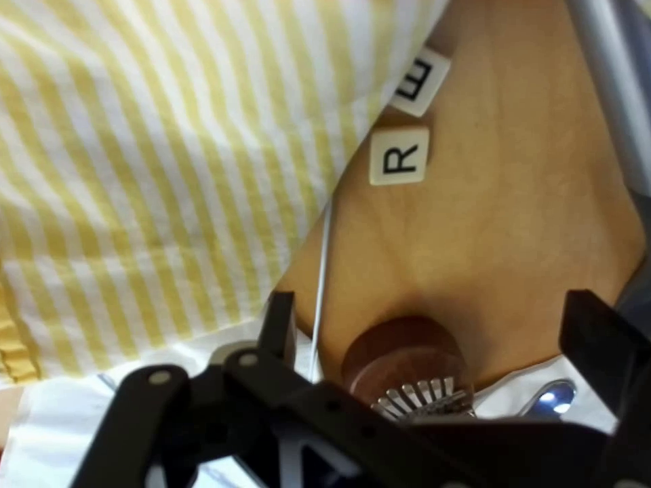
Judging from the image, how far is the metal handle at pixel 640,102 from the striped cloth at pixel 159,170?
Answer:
13.5 centimetres.
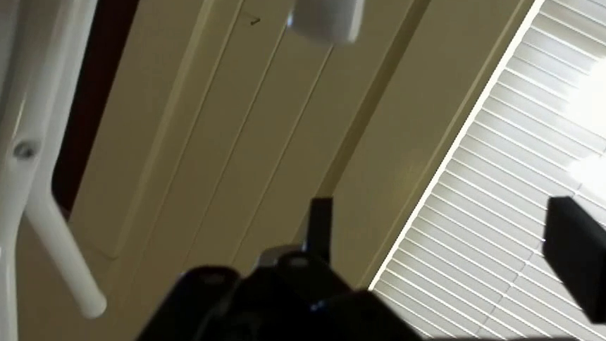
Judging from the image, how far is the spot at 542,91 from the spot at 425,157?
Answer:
19.1 centimetres.
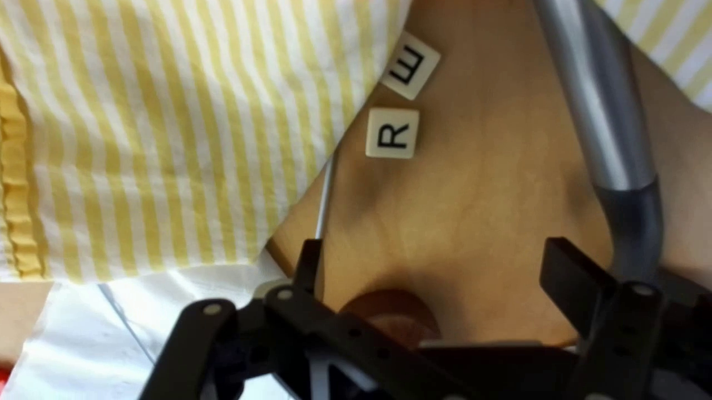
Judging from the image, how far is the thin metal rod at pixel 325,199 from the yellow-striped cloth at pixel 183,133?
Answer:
5.9 centimetres.
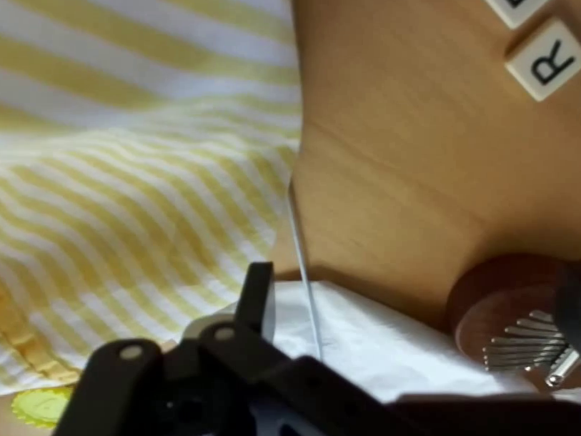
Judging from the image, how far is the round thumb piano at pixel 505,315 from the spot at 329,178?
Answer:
8.6 centimetres.
